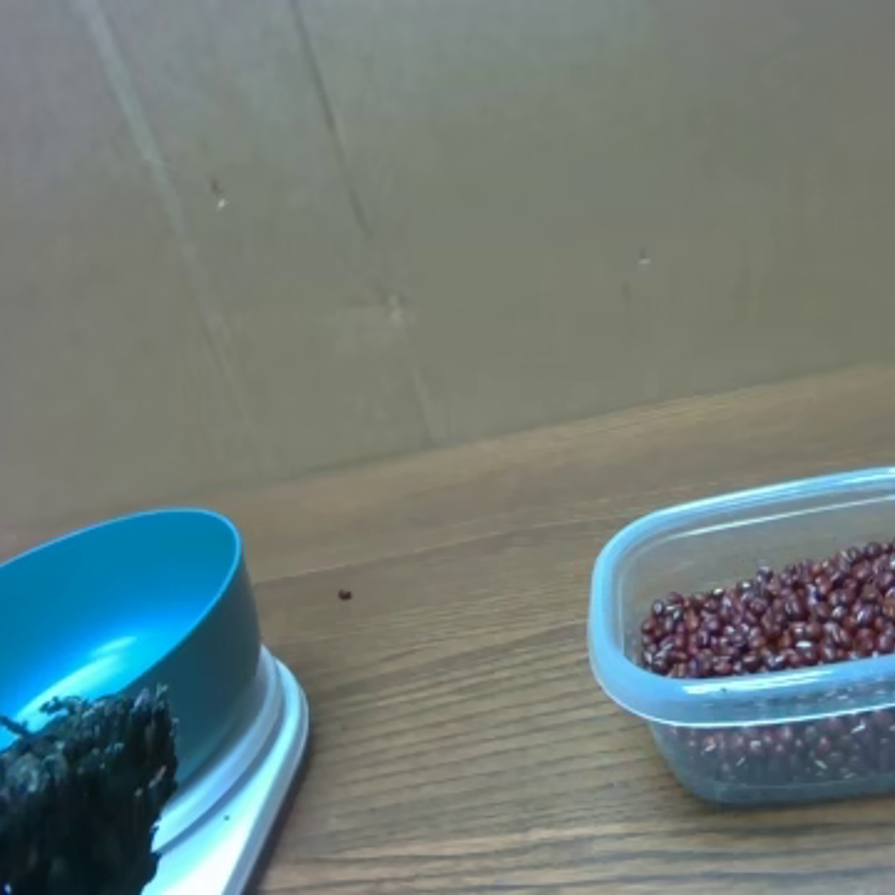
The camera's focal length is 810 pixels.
Operator: How far ahead of the fingertips is the bowl at x=819, y=732, measured along the gripper's pointing direction in inches?
Robot: approx. 5 inches
Operator: what sideways move puts the gripper in line with the bowl at x=819, y=732 in inches?
Robot: 3 inches right
